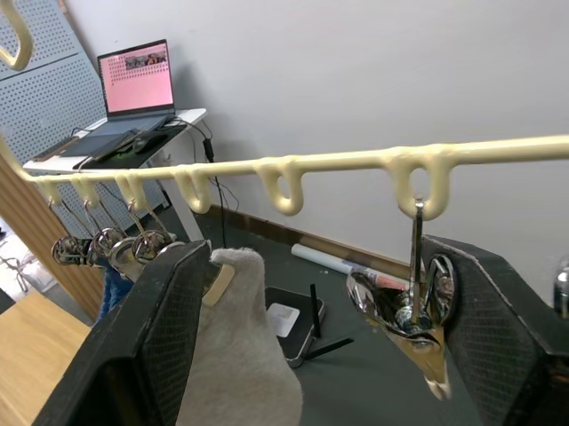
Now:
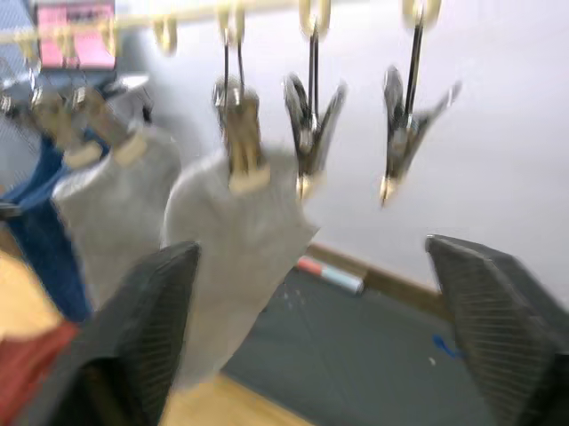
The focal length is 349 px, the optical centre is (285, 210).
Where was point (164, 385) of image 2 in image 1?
on the gripper
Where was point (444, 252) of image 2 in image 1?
on the gripper
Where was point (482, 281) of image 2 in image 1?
on the gripper
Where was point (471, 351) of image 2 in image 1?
on the gripper
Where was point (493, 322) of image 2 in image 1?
on the gripper
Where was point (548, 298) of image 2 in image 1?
on the gripper
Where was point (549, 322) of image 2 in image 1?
on the gripper
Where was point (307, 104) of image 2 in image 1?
moved
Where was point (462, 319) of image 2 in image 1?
on the gripper
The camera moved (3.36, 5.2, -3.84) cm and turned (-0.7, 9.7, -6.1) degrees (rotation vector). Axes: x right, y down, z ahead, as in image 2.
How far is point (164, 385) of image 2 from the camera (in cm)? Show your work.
Match in image 1: it moves with the camera, so can't triangulate
Depth by eye ~ 7.3 cm
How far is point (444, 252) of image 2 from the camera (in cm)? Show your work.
Match in image 1: it moves with the camera, so can't triangulate
Depth by eye ~ 9.7 cm
